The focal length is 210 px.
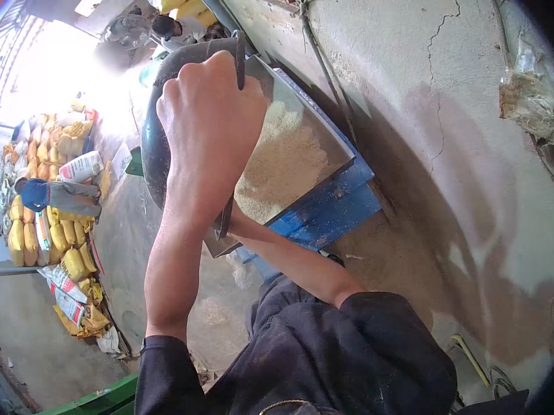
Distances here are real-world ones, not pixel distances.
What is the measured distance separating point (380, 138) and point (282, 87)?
2.058ft

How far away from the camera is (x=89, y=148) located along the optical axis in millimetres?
2540

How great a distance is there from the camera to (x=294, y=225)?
763 millimetres

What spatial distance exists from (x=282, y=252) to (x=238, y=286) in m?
1.414

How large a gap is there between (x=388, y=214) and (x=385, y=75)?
1037 millimetres

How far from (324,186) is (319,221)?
12.3 cm

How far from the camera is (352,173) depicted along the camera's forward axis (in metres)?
0.703

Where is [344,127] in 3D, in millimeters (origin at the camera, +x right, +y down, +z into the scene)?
(404, -478, 1159)

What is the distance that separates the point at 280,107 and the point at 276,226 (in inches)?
16.49

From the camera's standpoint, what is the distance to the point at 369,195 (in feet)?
2.229

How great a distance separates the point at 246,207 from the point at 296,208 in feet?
0.770

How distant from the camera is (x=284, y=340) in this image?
291 mm

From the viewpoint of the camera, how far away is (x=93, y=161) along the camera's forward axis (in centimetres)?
236.9

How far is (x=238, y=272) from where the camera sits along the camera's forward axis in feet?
5.476

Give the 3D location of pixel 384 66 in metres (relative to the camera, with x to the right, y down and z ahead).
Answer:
(0.331, -0.428, 0.477)

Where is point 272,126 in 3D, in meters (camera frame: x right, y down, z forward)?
(-0.013, -0.245, 0.609)

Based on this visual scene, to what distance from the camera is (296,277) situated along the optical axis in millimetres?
404

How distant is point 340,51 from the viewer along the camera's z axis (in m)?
0.616
